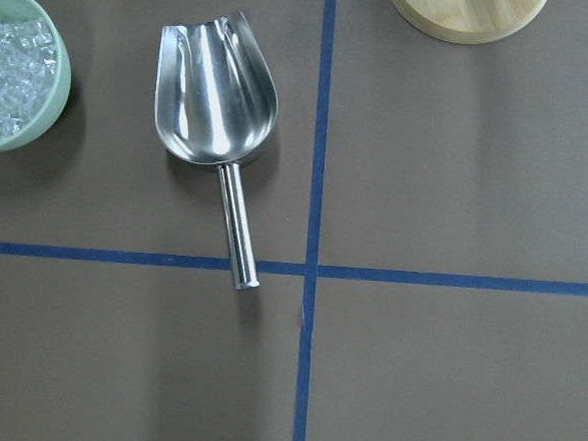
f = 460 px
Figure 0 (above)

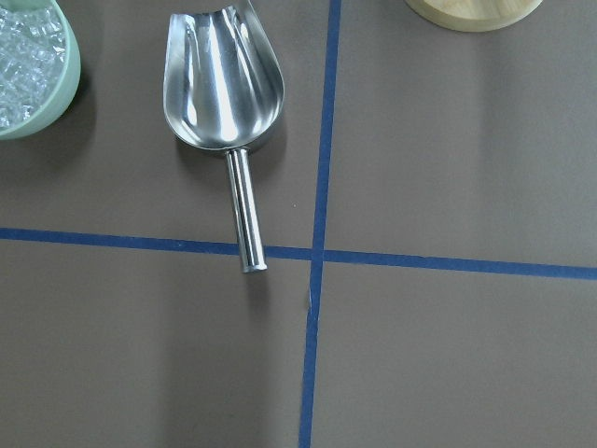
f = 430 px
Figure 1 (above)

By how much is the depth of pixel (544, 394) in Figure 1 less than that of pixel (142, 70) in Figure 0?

5.4 cm.

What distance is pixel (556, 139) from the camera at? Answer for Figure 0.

39.0 cm.

